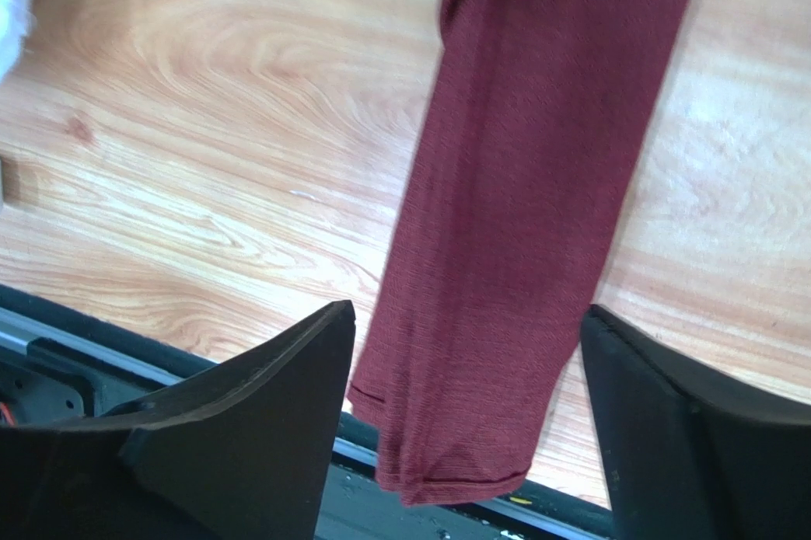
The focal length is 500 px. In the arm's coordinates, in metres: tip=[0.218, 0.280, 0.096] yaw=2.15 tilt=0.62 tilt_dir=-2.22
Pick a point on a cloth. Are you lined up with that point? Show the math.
Cloth: at (556, 43)
Where the gripper would land if lowered vertically: (506, 246)
Offset right in the picture: about 0.018 m
Offset up in the picture: about 0.083 m
Picture right, in the arm's axes = (cos(yaw), sin(yaw)) = (cos(2.15), sin(2.15)) = (-0.547, 0.837)
Picture up, in the arm's axes = (-sin(yaw), cos(yaw)) = (-0.837, -0.547)
Move = offset right * picture right + offset up * picture up = 0.018 * (-0.547, 0.837) + 0.083 * (-0.837, -0.547) = (-0.079, -0.030) m
Target = tip + move = (0.218, 0.280) + (-0.079, -0.030) = (0.139, 0.250) m
Length of the move = sqrt((-0.079)^2 + (-0.030)^2) = 0.085 m
Lined up (within 0.02 m)? 0.085 >= 0.02, so no
